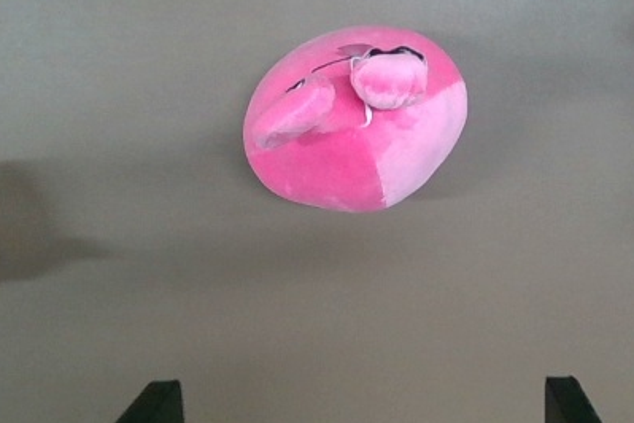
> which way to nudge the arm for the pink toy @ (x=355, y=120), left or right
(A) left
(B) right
A
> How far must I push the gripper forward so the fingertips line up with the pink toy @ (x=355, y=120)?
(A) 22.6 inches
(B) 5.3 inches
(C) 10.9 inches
C
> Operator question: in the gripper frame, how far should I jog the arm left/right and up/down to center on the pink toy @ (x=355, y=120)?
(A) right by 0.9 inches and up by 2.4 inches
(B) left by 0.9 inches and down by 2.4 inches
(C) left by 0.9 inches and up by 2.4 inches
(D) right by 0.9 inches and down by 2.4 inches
C
